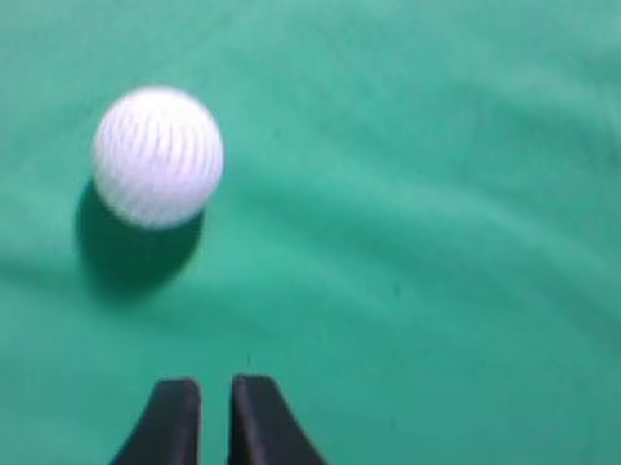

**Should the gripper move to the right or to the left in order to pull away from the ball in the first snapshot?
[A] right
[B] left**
A

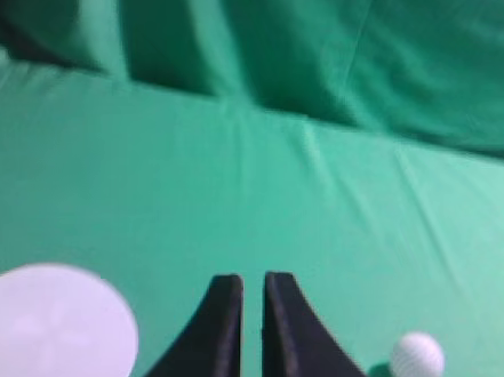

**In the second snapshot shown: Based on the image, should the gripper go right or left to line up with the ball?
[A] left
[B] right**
B

